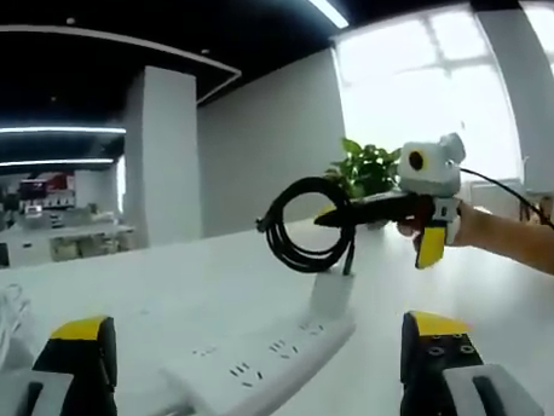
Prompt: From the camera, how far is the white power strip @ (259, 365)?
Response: Close to 17.6 centimeters.

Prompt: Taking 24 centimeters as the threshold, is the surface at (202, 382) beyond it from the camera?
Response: no

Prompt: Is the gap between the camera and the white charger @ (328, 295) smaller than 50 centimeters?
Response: yes

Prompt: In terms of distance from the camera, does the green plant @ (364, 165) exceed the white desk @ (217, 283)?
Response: yes

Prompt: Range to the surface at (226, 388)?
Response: The depth is 14.8 centimeters.

